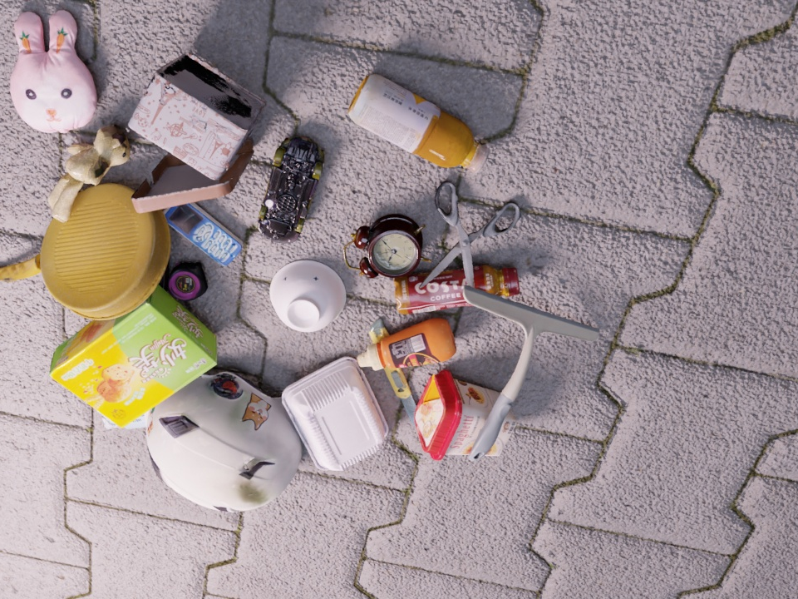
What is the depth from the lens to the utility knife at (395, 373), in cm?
121.8
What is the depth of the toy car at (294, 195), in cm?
107.2
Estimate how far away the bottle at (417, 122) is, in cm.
99.3
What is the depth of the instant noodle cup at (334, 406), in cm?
121.4
